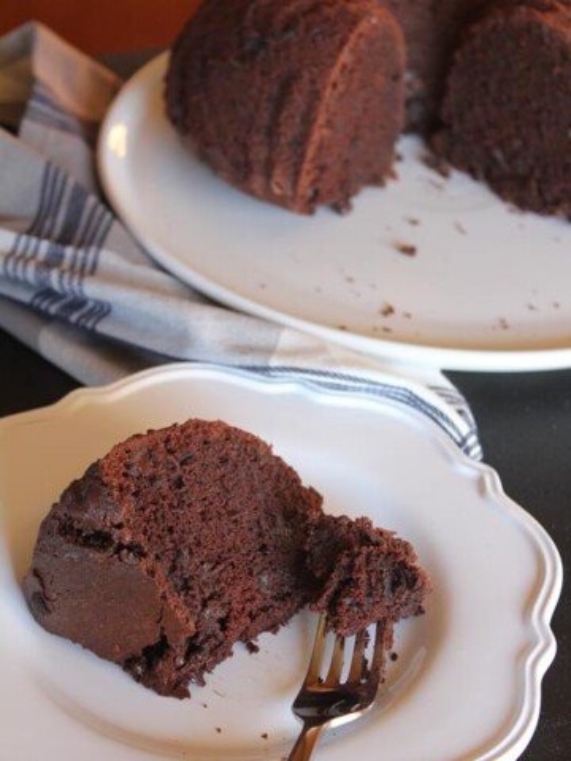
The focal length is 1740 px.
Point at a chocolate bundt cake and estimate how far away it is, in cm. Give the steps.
Pixel: (205, 557)
Edge pixels: (34, 554), (414, 557)
Apparent size = sqrt((414 - 34)**2 + (557 - 554)**2) = 380 px
True size ~ 11.9 cm
Depth = focal length * true size / apparent size = 1740 * 11.9 / 380 = 54.5 cm
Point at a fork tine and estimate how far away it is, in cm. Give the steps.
Pixel: (318, 652)
Edge pixels: (308, 684), (324, 615)
Apparent size = sqrt((324 - 308)**2 + (684 - 615)**2) = 71 px
True size ~ 2.2 cm
Depth = focal length * true size / apparent size = 1740 * 2.2 / 71 = 53.9 cm
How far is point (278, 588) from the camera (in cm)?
55.6
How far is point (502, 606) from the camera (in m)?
0.552
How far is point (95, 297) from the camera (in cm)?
67.3
